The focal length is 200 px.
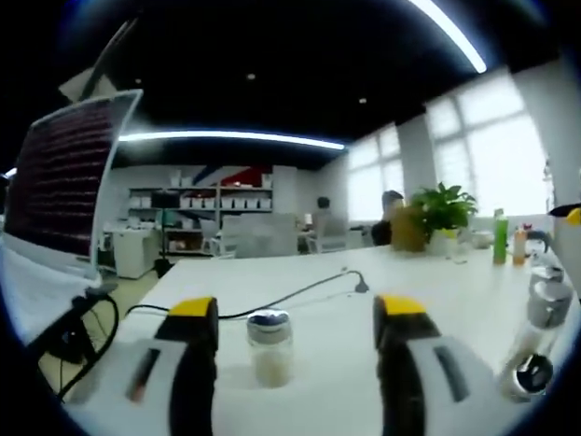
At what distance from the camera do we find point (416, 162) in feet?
8.04

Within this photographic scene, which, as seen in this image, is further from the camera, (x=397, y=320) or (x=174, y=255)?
(x=174, y=255)

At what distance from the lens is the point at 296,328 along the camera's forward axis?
29.3 cm

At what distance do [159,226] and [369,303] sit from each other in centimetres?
426.1

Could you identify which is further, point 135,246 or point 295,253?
point 135,246

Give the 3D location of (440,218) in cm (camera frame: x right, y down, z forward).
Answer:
(69.7, 0.5, 71.1)

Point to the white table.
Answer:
(320,384)

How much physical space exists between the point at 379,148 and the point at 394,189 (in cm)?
88.1

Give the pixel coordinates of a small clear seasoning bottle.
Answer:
[270, 347]

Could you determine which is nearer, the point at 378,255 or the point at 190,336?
the point at 190,336

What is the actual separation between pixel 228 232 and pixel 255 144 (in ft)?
9.97

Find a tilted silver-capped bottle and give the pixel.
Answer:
(546, 314)

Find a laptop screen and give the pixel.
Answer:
(59, 178)

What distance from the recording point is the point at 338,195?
4745 millimetres

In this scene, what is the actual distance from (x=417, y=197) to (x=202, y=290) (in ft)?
3.25

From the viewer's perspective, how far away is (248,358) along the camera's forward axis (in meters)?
0.20

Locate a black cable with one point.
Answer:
[306,288]

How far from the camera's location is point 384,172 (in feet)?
10.45

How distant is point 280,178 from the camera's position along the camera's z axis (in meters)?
5.31

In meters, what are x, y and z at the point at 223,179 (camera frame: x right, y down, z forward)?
(-1.768, -0.993, 4.846)

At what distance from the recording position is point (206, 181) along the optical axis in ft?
15.43

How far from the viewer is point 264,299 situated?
426mm
